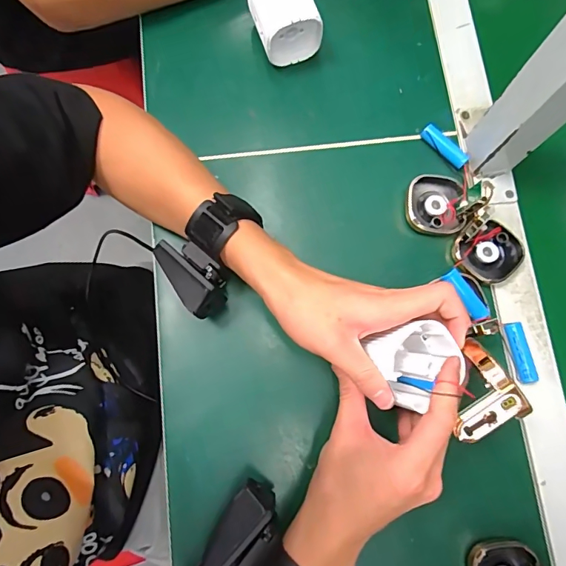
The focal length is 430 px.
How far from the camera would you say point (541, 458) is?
35.5cm

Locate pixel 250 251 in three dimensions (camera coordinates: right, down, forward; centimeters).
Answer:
(-2.4, -2.3, 31.5)

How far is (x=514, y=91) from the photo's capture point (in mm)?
319

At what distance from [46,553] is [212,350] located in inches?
7.21

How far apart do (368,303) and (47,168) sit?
24.5 cm

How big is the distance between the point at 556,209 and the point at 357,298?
55.9 cm

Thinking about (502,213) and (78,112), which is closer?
(78,112)

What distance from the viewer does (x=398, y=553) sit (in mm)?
338

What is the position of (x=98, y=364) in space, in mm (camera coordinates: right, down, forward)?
(-198, 87, 457)

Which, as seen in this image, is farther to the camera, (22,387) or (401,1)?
(401,1)

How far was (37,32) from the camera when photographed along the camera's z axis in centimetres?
60.3

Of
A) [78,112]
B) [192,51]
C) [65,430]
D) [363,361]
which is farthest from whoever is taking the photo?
[192,51]

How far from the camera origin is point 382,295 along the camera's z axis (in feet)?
0.939

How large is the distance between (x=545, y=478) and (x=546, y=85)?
0.994ft

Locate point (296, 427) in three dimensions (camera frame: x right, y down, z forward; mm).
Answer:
(12, 123, 365)

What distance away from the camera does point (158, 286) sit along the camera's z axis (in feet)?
1.213

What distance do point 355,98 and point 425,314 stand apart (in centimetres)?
24.0

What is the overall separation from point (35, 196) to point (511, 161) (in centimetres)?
39.6

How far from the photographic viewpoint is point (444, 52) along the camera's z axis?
0.429 meters

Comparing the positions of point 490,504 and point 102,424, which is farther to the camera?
point 102,424

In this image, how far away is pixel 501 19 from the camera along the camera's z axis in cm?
50.6

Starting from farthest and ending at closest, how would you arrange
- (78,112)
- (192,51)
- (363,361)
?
(192,51), (78,112), (363,361)

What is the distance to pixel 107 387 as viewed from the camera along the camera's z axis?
45.1 cm
